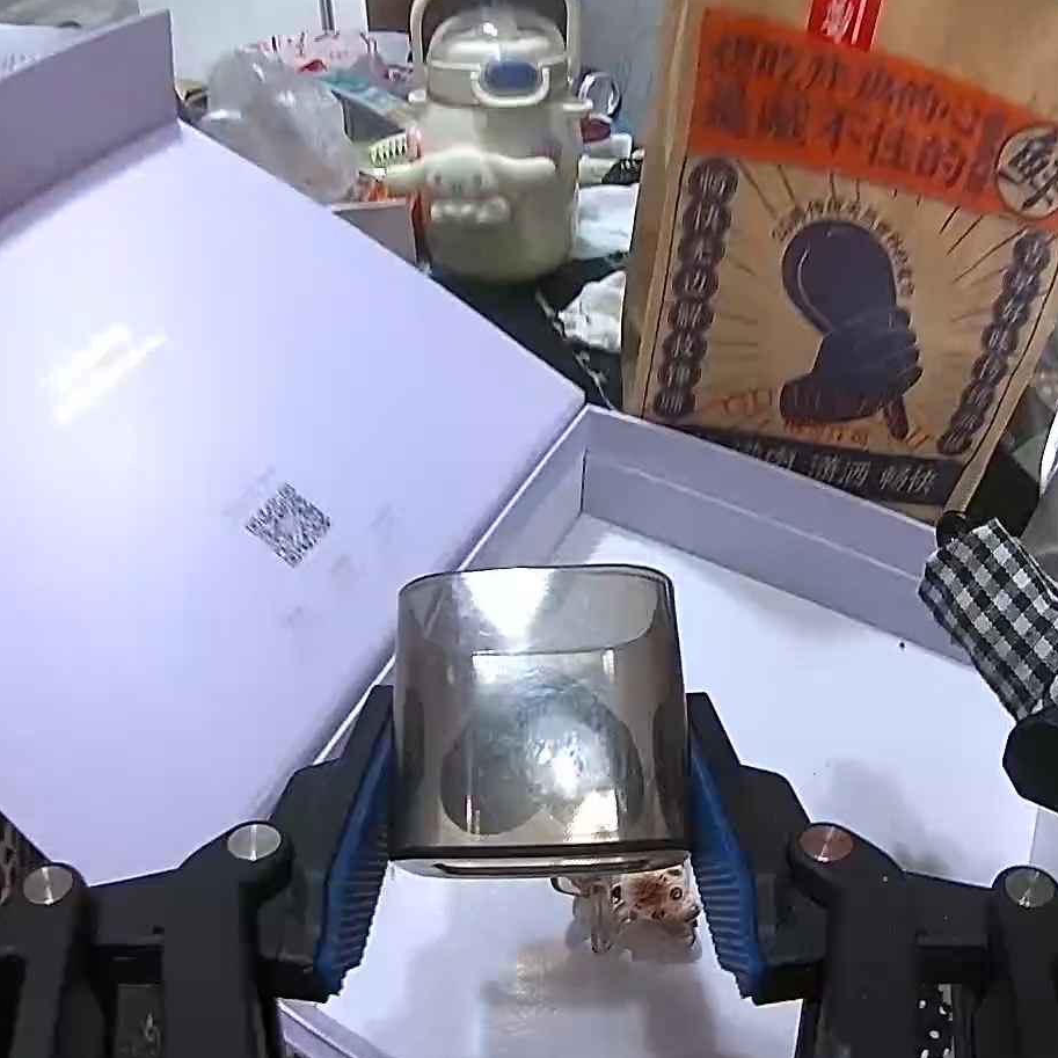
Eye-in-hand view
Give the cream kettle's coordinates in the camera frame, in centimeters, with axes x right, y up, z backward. (-1.6, 18.5, -34.0)
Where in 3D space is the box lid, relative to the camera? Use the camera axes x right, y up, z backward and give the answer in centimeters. (-13.3, 2.5, -17.5)
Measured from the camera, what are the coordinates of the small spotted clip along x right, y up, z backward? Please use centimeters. (2.8, -10.5, -17.1)
